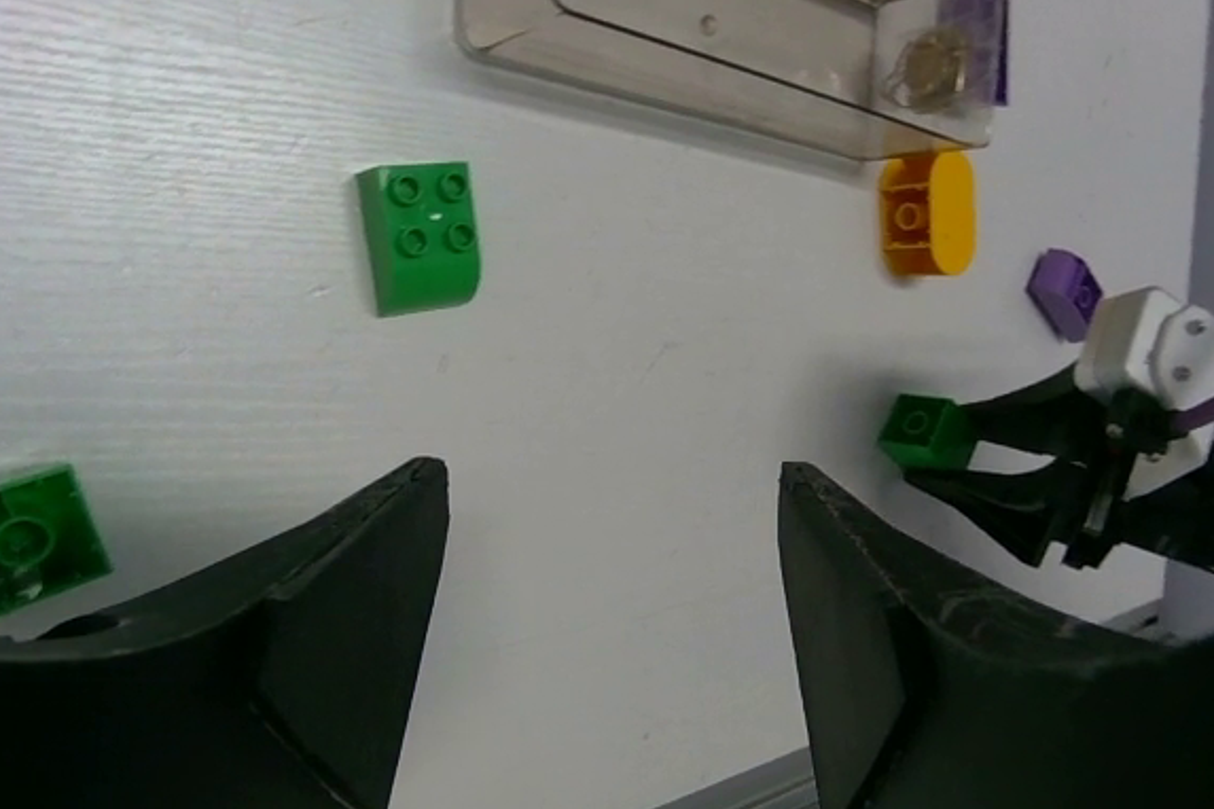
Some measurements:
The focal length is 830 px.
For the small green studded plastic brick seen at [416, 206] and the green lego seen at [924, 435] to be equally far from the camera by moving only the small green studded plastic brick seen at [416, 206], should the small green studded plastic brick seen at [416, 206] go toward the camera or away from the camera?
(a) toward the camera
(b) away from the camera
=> (b) away from the camera
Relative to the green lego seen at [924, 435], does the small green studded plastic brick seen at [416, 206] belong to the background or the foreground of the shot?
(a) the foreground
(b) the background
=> (a) the foreground
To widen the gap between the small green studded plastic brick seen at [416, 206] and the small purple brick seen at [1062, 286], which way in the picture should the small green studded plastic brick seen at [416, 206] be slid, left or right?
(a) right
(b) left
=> (b) left
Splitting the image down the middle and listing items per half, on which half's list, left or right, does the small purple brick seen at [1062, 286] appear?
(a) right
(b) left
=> (a) right
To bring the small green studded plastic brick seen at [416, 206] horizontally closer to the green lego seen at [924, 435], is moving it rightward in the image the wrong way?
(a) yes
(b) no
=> (b) no
